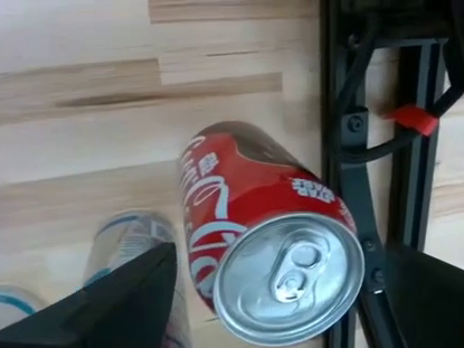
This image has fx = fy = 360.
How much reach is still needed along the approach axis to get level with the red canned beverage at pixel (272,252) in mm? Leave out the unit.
9
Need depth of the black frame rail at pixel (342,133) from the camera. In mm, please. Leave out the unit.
215
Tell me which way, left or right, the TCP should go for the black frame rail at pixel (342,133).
right
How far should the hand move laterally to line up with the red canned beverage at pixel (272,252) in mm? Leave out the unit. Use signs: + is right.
-4
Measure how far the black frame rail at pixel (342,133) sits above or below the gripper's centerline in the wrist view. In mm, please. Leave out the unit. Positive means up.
+16
